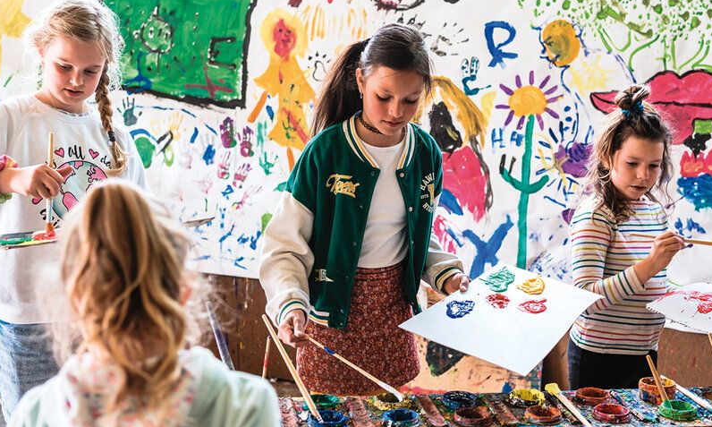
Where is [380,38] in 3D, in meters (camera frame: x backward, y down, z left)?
(-2.04, -0.41, -0.06)

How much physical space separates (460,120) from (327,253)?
145 centimetres

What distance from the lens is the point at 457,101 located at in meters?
3.35

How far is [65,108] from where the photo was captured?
2119 mm

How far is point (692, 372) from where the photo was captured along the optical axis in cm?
322

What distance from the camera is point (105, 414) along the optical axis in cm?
104

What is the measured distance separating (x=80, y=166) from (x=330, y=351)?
29.6 inches

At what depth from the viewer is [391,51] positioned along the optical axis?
1.99 m

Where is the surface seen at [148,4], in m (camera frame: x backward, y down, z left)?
(-3.69, -0.88, 0.88)

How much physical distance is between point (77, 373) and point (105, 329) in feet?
0.22

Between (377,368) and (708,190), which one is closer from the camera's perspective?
(377,368)

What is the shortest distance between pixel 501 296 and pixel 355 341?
0.38 m

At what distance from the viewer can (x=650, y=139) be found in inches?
90.4

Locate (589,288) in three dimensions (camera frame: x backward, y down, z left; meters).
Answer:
(-2.22, 0.19, -0.60)

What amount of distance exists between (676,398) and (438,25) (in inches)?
68.9

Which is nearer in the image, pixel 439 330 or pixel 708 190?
pixel 439 330

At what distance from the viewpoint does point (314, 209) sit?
2.08 m

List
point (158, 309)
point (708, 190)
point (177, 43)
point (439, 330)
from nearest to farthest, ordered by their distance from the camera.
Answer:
point (158, 309)
point (439, 330)
point (708, 190)
point (177, 43)

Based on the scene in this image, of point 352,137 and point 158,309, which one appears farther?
point 352,137

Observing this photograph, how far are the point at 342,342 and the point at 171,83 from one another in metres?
1.98

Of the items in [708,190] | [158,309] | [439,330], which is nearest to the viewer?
[158,309]

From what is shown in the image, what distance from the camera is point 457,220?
342cm

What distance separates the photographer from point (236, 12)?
3572 millimetres
